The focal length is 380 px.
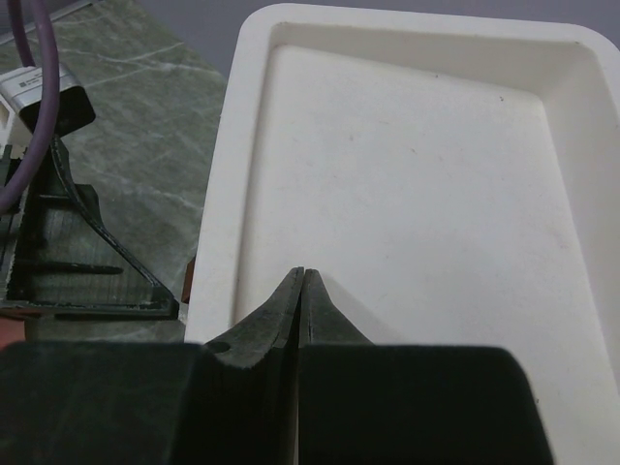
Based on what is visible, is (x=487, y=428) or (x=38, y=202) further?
(x=38, y=202)

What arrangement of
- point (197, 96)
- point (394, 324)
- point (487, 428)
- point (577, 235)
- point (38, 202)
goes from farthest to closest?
point (197, 96) > point (38, 202) > point (577, 235) > point (394, 324) > point (487, 428)

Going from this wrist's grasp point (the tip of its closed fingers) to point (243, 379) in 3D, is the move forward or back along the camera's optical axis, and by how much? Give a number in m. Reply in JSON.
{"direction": "back", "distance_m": 0.105}

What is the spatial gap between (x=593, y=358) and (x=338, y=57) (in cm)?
19.4

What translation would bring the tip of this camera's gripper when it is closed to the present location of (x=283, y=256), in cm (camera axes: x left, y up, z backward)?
(0.9, 0.8, -1.4)

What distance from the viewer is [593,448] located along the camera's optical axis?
157mm

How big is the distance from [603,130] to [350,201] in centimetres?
13.1

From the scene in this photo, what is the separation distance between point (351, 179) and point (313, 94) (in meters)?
0.051

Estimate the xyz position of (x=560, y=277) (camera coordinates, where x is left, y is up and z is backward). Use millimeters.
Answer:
(-117, -23, -182)

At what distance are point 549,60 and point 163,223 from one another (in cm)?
35.6

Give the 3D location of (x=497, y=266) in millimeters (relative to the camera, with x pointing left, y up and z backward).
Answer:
(-85, -17, -180)

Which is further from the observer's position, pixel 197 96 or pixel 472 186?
pixel 197 96

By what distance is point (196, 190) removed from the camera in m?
0.419

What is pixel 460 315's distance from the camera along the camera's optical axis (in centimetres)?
16.9

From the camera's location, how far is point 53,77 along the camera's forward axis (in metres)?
0.184

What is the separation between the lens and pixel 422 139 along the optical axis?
0.199 m

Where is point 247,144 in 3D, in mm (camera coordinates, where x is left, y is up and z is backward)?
(30, 37, -164)

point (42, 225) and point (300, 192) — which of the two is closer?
point (300, 192)

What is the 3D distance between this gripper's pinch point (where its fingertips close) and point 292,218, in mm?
32

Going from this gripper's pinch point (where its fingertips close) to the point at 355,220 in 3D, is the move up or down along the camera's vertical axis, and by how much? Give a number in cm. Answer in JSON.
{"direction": "up", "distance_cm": 2.3}

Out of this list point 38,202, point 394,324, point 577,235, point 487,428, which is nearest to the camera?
point 487,428

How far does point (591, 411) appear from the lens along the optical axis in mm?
163

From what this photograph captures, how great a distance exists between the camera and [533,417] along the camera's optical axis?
1.20 inches

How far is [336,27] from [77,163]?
1.110 feet

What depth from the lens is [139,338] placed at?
0.351 m

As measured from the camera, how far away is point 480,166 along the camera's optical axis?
199 mm

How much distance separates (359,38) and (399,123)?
1.97 inches
